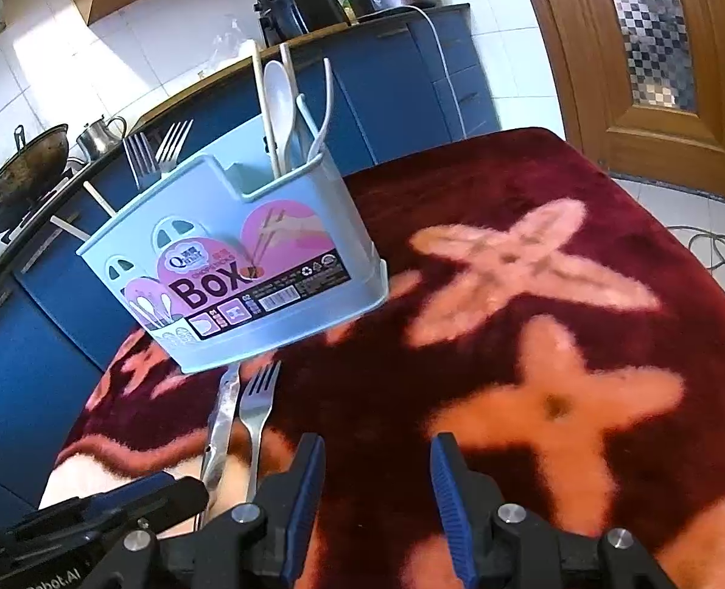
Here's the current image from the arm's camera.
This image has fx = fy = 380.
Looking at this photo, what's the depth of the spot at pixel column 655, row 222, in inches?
Maybe 7.8 inches.
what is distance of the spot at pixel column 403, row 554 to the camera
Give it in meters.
About 0.113 meters.
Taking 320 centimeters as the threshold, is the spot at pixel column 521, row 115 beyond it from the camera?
no
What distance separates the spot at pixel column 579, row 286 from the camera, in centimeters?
Approximately 18.1 centimeters.
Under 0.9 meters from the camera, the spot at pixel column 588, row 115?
no
